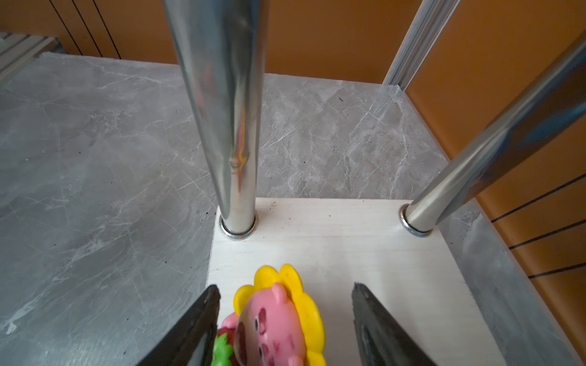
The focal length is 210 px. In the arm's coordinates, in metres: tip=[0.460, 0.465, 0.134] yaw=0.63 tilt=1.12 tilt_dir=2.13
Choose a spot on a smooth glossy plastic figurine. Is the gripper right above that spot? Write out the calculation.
Smooth glossy plastic figurine: pixel (275, 319)
Where the gripper would land: (283, 294)
Offset right in the picture ≈ -0.004 m
Offset up in the picture ≈ -0.008 m
Picture right, in the arm's axes = (cos(yaw), sin(yaw)) = (cos(0.63), sin(0.63)) = (0.808, 0.589)
Picture up, in the arm's axes = (-sin(yaw), cos(yaw)) = (-0.589, 0.808)
Move = offset right × picture right + offset up × picture up = -0.004 × (0.808, 0.589) + (-0.008) × (-0.589, 0.808) = (0.001, -0.009) m
Goal = tip + move = (0.460, 0.465) + (0.001, -0.009) = (0.461, 0.456) m
Length of the move = √(0.001² + (-0.009)²) = 0.009 m
Lined up (within 0.02 m)? 0.009 < 0.02, so yes
